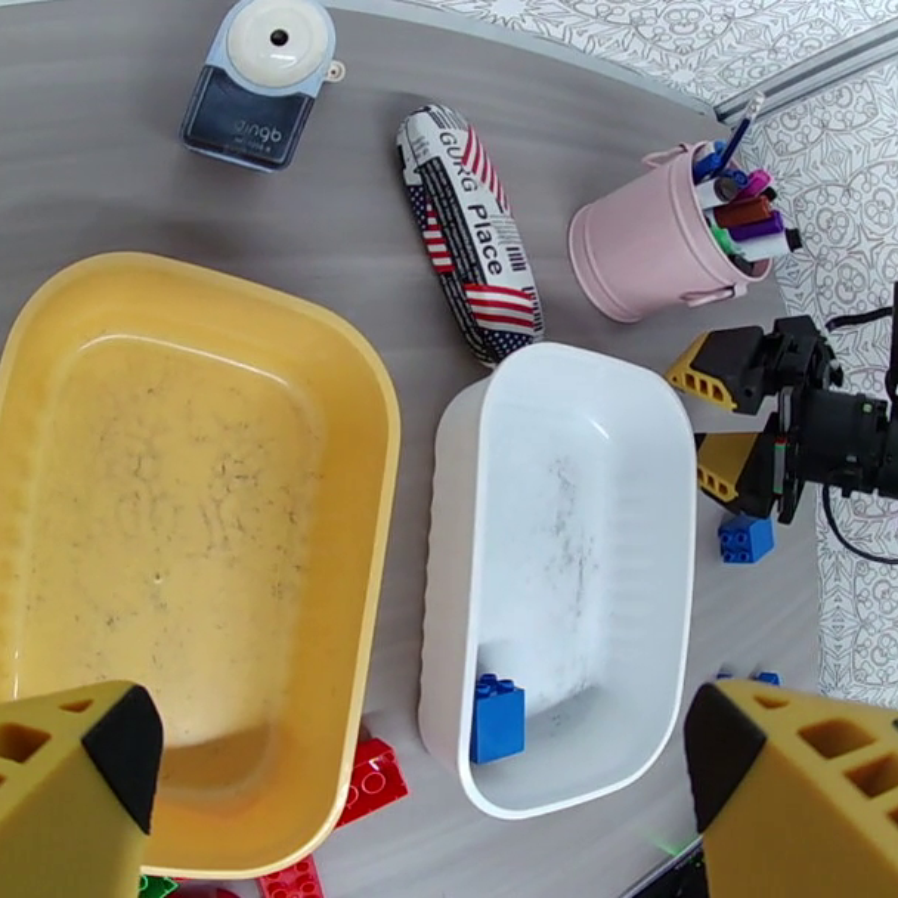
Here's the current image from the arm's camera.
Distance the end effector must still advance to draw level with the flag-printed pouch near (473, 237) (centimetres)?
28.2 centimetres
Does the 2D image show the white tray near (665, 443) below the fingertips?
no
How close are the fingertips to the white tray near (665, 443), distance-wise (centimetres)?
31.6 centimetres
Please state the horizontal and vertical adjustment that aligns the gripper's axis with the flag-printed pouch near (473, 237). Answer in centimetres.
right: 3.7 centimetres / up: 2.9 centimetres
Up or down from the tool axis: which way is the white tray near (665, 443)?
down
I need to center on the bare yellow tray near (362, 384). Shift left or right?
left
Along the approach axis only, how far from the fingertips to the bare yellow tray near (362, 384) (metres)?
0.187 metres
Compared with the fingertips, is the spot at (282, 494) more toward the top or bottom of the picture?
top
